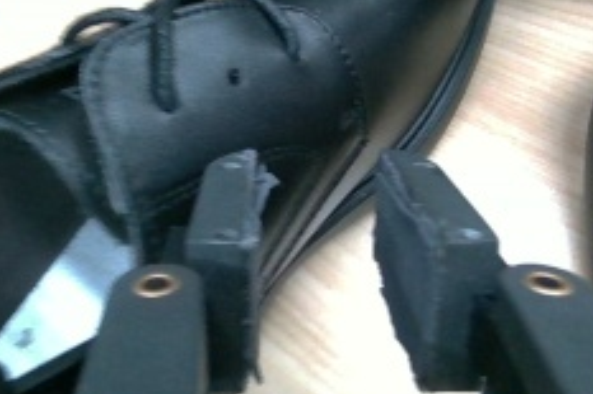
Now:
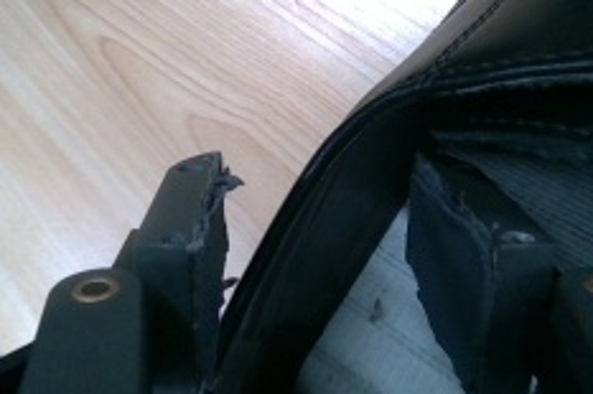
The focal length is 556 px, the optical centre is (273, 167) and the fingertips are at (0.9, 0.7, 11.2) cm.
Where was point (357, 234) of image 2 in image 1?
[6, 275]
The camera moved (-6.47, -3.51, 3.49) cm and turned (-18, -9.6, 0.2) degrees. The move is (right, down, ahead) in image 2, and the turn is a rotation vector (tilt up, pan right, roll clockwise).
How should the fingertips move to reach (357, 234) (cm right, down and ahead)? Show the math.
Match in image 1: (6, 275)
Lens distortion: small
With the camera's turn undone = (6, 275) rotated by (18, 9.6, -0.2) degrees = (116, 98)
Shift in x = 116 - 357 = -241 px
Pixels from centre = 116 - 273 = -157 px
Depth = (focal length * move right - pixels from centre * move ahead) / shift = (556 * (-6.47) - (-157) * 3.49) / (-241) = (-3597.32 - (-547.93)) / (-241) = -3049.39 / (-241) = 12.7 cm
Right of the camera = (x - centre x) * depth / focal length = (357 - 273) * 12.7 / 556 = 1.9 cm
Down from the camera = (y - centre y) * depth / focal length = (234 - 167) * 12.7 / 556 = 1.5 cm
Offset = (right, down, depth) - fingertips = (1.9, 1.5, 12.7) - (0.9, 0.7, 11.2) = (1.0, 0.8, 1.5) cm
Would closing now pinch that exact spot? maybe
